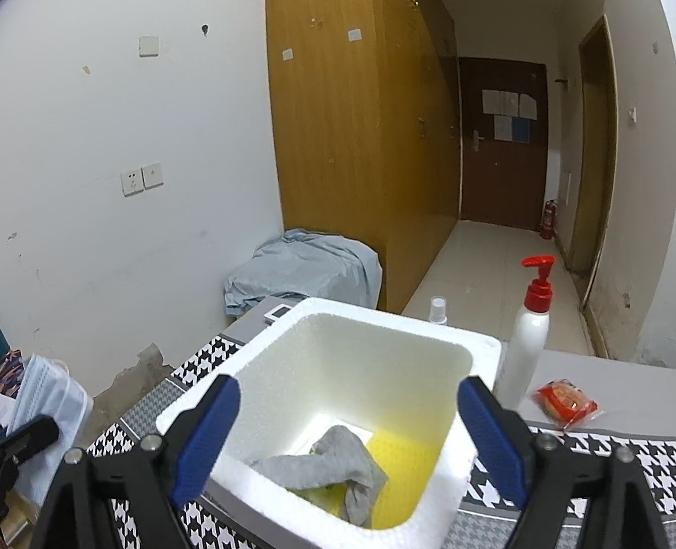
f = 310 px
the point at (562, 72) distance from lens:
2.07 meters
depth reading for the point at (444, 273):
2.32 meters
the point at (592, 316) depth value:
1.45 meters
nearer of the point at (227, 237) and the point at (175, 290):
The point at (175, 290)
